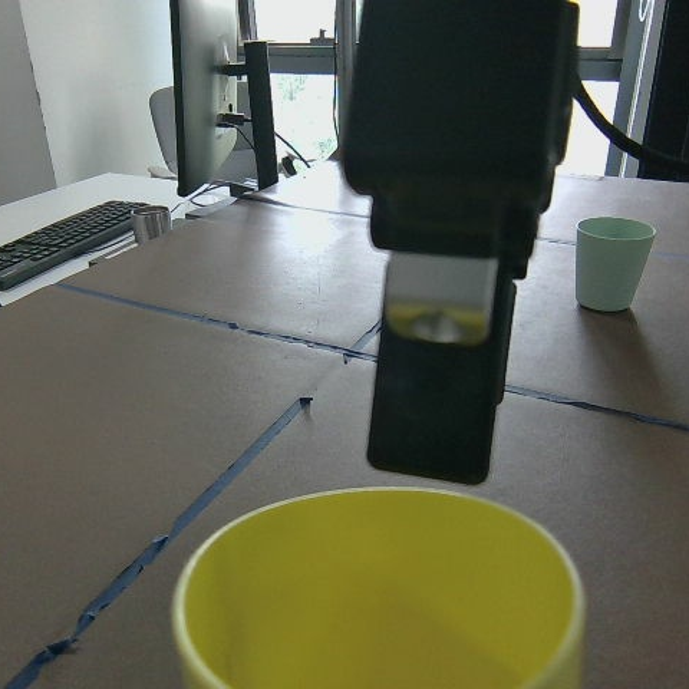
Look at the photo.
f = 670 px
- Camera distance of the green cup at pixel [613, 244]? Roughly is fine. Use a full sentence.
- The green cup at pixel [613, 244] appears at a camera distance of 65 centimetres.
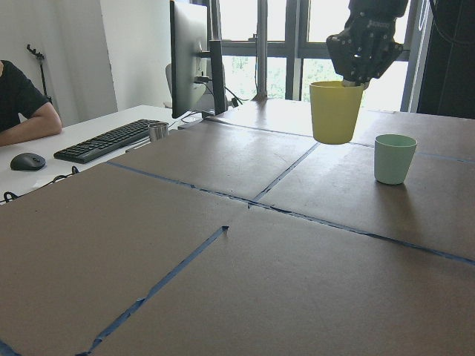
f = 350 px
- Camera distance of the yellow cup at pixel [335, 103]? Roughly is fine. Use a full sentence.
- The yellow cup at pixel [335, 103] appears at a camera distance of 49 centimetres.
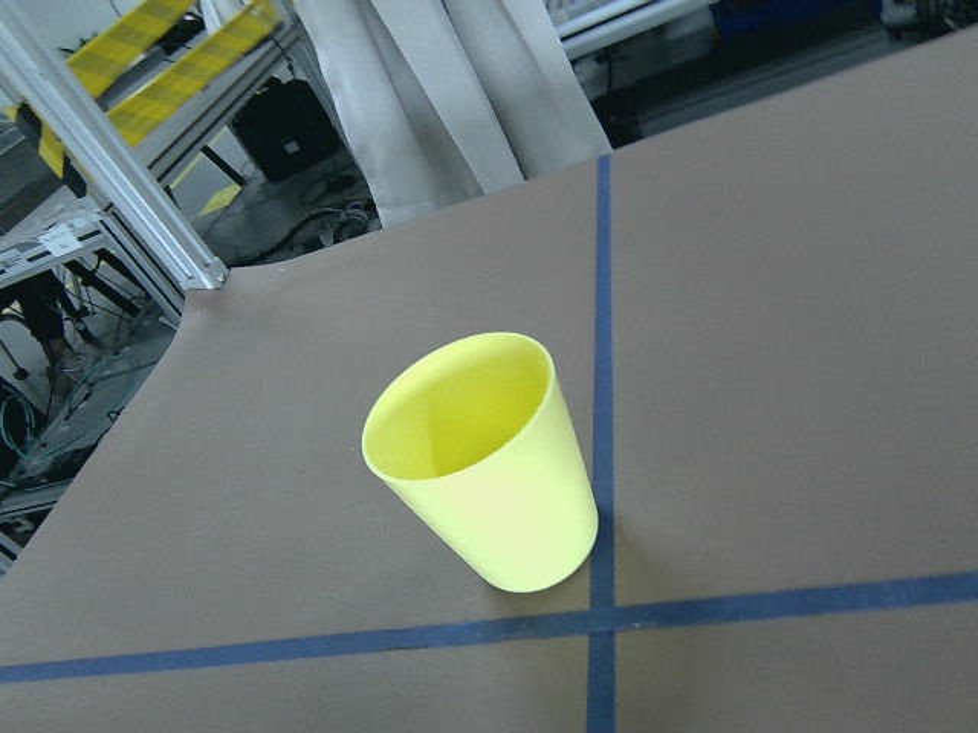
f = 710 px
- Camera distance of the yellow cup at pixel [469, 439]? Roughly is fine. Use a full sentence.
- The yellow cup at pixel [469, 439] appears at a camera distance of 31 centimetres.
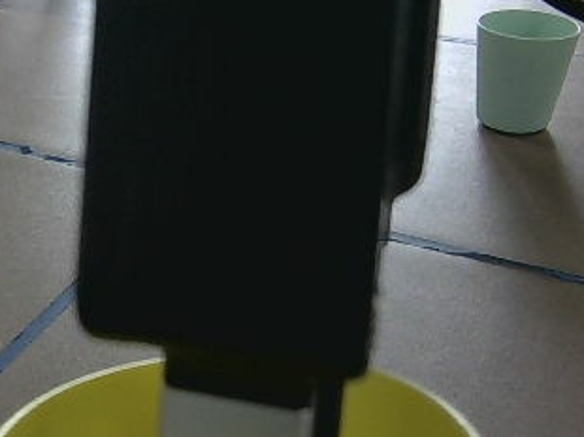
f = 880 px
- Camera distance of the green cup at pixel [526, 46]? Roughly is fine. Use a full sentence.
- The green cup at pixel [526, 46] appears at a camera distance of 65 centimetres.
